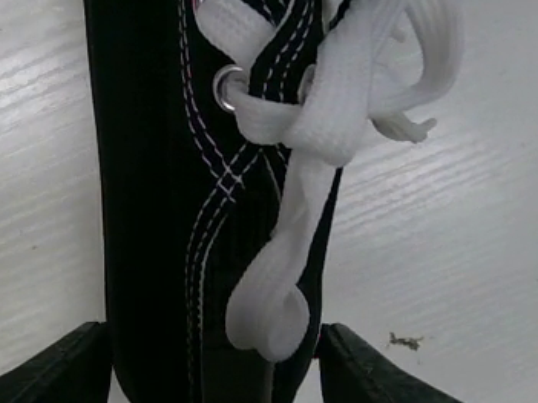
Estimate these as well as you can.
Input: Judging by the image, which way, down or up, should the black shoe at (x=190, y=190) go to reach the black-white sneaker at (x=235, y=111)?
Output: Up.
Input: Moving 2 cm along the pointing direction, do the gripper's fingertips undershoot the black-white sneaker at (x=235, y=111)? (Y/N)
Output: N.
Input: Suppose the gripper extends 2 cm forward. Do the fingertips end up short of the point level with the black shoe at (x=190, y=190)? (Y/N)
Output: N.
